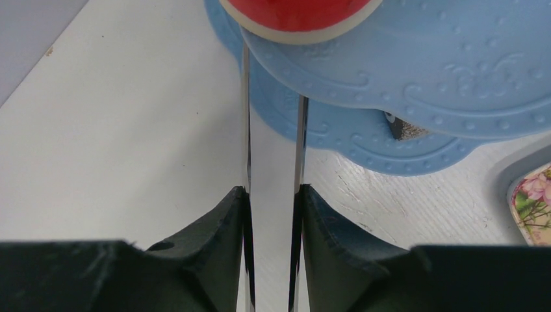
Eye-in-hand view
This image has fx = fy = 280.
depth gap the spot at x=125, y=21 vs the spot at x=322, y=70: 4.9 in
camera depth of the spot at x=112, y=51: 9.1 in
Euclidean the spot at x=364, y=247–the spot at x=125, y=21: 10.0 in
